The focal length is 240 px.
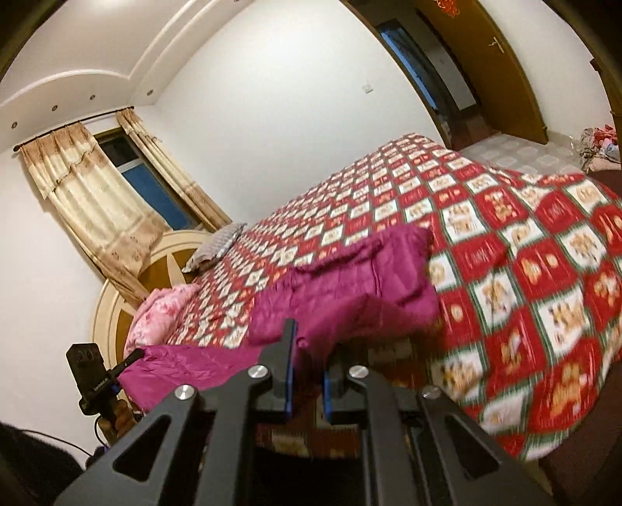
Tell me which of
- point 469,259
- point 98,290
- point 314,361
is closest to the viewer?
point 314,361

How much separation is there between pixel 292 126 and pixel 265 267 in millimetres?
1775

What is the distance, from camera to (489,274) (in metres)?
0.28

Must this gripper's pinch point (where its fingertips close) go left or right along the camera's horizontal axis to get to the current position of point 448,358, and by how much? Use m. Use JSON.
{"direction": "right", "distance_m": 0.181}

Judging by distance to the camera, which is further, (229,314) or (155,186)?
(155,186)

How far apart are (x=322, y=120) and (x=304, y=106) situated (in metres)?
0.23

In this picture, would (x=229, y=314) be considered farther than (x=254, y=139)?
No

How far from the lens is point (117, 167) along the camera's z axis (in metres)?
1.65

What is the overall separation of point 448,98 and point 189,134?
382.6cm

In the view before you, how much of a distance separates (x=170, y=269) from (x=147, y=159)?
50.37 inches

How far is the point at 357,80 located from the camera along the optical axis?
1.73m

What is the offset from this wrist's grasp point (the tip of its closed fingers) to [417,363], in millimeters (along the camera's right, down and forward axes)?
(149, 91, 145)

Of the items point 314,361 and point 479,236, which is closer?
point 314,361

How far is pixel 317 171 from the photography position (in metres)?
2.30

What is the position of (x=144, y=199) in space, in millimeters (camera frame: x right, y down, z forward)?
(-1497, -628, 1836)

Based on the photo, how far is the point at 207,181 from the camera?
2.42 m

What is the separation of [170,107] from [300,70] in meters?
1.53

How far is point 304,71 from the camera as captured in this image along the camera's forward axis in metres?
1.74

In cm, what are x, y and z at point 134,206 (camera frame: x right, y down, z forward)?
(-142.3, -50.5, 160.2)

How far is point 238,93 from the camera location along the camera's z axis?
1914 mm

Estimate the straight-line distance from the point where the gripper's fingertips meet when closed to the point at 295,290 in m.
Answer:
0.40

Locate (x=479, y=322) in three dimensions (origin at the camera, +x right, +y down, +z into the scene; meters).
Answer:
(0.232, 0.073, 0.249)

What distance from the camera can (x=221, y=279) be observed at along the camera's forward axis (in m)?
1.29

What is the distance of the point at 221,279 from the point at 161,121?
2.41 metres

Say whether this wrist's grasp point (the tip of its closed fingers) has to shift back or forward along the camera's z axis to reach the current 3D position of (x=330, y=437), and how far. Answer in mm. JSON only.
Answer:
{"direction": "forward", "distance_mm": 147}

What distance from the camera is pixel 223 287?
1.14 m

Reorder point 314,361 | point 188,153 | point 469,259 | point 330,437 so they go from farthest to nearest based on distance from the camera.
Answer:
point 188,153
point 469,259
point 330,437
point 314,361
